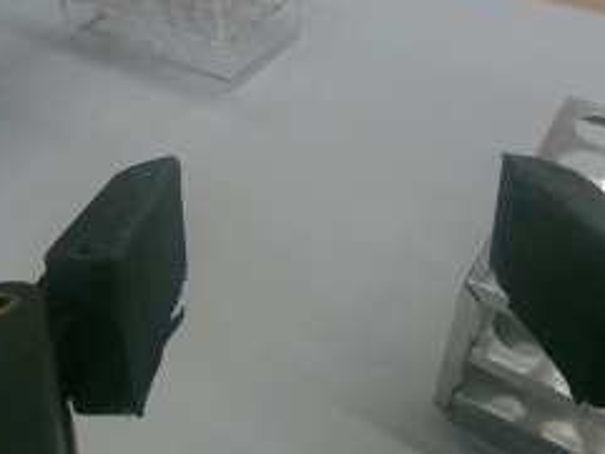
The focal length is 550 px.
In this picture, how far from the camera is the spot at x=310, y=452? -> Maybe 19.2 centimeters.
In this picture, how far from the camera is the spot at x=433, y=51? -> Maybe 36.7 centimeters.
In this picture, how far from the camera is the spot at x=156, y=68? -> Maybe 36.4 centimeters.
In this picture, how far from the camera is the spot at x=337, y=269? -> Maybe 24.4 centimeters.
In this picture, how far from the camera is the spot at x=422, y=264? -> Maybe 24.5 centimeters.
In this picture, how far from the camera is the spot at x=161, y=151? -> Maybe 30.5 centimeters.
